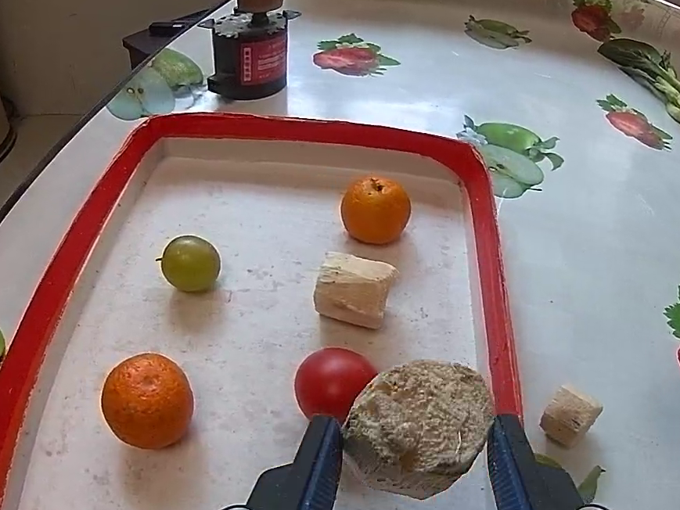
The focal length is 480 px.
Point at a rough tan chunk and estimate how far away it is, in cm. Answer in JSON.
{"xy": [417, 430], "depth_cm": 10.9}
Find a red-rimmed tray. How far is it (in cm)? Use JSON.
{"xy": [300, 162], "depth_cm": 27.4}
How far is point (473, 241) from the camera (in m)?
0.258
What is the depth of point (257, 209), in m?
0.248
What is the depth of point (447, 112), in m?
0.344
